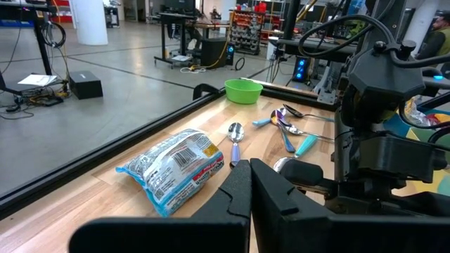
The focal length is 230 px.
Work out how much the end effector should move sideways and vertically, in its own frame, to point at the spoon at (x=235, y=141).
Shift 7 millimeters to the right and 133 millimeters down.

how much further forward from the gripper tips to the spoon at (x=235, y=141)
343 millimeters more.

